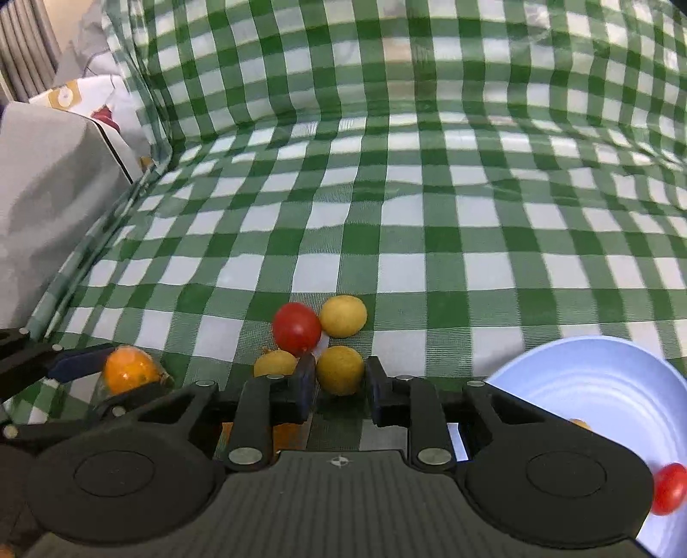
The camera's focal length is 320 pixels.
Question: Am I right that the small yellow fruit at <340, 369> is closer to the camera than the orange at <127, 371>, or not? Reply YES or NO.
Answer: YES

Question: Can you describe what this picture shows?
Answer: A black gripper is closing around a small yellow round item among other red and yellow ones on a green-and-white checked cloth, with a pale blue dish at the lower right.

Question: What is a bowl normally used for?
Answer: A bowl is normally used for holding or serving food.

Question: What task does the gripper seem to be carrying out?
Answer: Picking up small round fruits

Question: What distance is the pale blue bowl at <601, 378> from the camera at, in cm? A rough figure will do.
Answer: 14

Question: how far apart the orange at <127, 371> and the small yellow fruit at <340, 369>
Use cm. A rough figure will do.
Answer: 14

